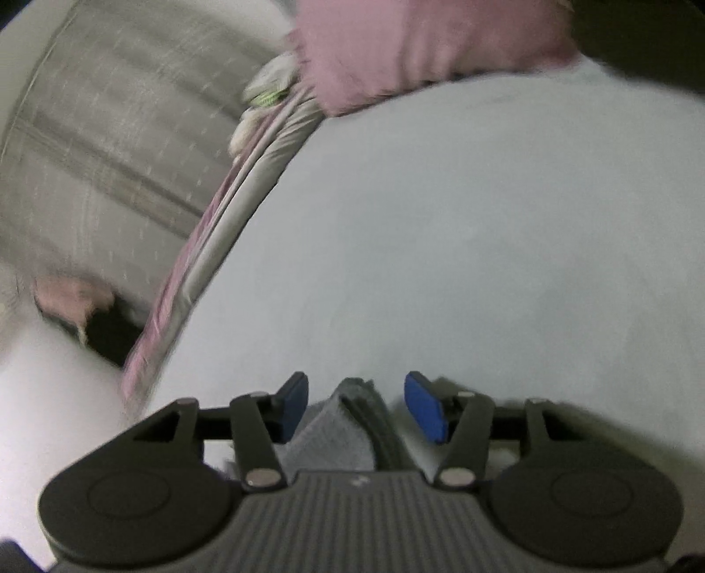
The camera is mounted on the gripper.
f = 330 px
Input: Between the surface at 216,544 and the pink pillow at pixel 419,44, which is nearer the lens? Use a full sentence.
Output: The nearer to the camera, of the pink pillow at pixel 419,44 and the surface at 216,544, is the surface at 216,544.
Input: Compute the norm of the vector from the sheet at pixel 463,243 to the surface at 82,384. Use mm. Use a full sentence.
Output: The direct distance between the sheet at pixel 463,243 and the surface at 82,384 works out to 2653 mm.
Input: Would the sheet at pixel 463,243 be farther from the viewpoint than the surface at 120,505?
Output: Yes.
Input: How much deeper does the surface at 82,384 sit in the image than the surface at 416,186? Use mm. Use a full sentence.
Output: The distance from the camera to the surface at 82,384 exceeds that to the surface at 416,186 by 1471 mm.
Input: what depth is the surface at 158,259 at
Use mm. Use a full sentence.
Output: In this image, the depth of the surface at 158,259 is roughly 2037 mm.
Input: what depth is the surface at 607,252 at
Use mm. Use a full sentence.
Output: The range from the camera to the surface at 607,252 is 103 mm.
